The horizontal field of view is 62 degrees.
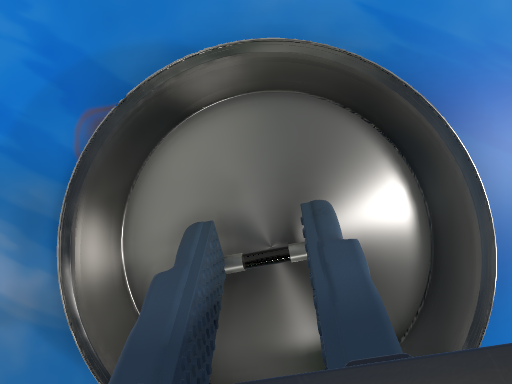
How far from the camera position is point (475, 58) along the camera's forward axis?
0.177m

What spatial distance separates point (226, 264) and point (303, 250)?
27 millimetres

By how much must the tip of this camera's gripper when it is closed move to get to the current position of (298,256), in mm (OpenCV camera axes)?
(12, 7, -4)

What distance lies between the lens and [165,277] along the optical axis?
12.0 centimetres

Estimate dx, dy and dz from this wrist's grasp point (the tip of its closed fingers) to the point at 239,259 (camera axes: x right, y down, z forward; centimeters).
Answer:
(-0.8, 0.8, -0.2)

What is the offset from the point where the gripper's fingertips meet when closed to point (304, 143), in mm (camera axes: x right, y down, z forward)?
(17, -35, 21)

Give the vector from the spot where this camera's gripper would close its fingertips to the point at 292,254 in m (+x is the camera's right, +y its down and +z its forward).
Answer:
(0.010, 0.006, -0.004)

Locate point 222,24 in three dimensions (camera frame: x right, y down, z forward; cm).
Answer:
(-1.5, -7.3, 18.8)

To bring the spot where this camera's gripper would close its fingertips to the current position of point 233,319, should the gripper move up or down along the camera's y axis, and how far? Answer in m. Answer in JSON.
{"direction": "down", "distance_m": 0.037}

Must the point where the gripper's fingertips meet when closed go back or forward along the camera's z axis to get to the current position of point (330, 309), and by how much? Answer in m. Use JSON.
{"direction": "back", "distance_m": 0.058}

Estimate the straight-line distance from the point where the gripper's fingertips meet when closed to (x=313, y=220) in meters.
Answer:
0.026

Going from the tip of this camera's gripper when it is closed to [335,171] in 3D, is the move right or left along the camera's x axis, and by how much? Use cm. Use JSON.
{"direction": "right", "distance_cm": 3.0}

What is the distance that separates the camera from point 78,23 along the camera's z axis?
19.5cm

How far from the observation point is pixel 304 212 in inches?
5.47

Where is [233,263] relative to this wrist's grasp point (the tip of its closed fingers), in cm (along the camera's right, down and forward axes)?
(-1.0, 1.0, -0.2)

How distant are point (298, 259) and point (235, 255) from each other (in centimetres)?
2.2

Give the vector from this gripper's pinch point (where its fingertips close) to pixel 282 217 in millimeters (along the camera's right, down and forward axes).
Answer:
(9, -5, 23)

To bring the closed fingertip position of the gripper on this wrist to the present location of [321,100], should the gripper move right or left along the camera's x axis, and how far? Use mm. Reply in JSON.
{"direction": "right", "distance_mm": 24}

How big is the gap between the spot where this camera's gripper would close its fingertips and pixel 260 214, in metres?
0.025
